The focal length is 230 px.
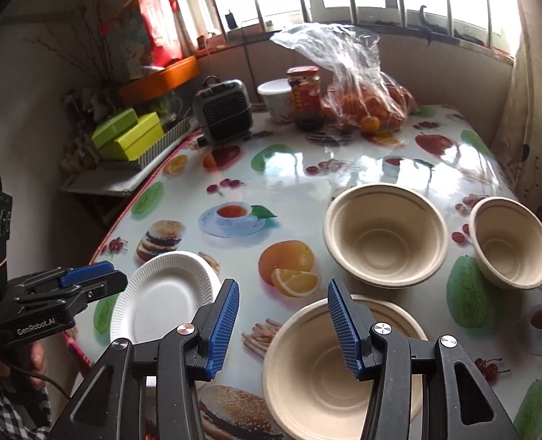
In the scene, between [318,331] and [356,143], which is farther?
[356,143]

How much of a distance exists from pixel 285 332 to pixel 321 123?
1.394 ft

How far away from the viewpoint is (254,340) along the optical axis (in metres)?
0.21

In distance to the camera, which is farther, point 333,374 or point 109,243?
point 109,243

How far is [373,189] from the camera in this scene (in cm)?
24.6

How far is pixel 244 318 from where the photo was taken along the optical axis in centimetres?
22.9

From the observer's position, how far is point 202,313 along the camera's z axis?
9.0 cm

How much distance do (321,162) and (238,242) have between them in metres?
0.20

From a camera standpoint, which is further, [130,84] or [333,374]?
[130,84]

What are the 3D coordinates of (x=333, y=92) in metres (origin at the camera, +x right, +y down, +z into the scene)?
(0.142, -0.298, 0.464)

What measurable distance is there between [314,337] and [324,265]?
89mm

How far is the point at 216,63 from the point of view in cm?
65.2

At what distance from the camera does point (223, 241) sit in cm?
30.8

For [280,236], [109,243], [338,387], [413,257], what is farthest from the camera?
[109,243]

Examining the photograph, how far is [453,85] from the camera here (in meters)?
0.42

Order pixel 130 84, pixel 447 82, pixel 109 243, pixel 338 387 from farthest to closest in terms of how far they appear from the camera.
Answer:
pixel 130 84
pixel 447 82
pixel 109 243
pixel 338 387

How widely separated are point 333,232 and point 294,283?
71 mm

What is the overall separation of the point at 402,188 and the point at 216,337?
0.801 ft

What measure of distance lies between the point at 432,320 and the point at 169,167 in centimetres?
55.5

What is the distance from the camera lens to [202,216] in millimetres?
353

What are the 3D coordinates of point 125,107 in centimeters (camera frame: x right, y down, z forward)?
(-56.3, -43.3, 68.3)

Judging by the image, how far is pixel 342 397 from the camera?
15.2cm

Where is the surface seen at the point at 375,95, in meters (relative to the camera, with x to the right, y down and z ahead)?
(0.206, -0.253, 0.383)
